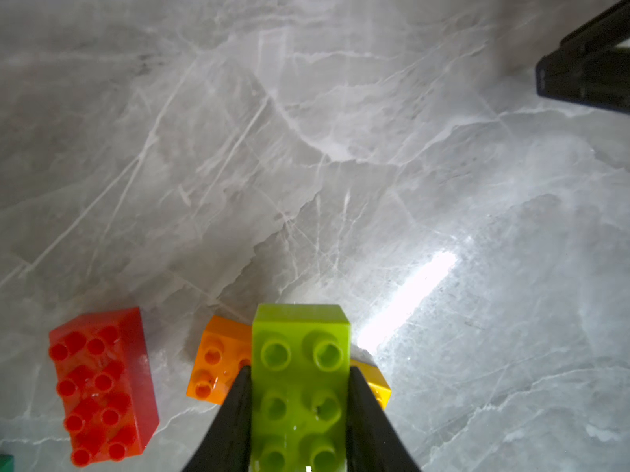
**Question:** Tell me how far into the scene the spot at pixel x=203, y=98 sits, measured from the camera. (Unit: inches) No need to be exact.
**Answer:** 5 inches

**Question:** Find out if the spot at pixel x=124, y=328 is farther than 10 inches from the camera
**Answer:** no

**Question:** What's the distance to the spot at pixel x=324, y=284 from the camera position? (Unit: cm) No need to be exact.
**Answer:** 15 centimeters

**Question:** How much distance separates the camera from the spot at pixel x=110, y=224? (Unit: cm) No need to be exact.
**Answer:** 13 centimeters

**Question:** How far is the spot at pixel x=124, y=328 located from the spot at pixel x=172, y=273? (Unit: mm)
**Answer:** 31 millimeters

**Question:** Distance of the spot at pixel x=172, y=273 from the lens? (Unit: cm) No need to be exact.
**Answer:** 14 centimeters

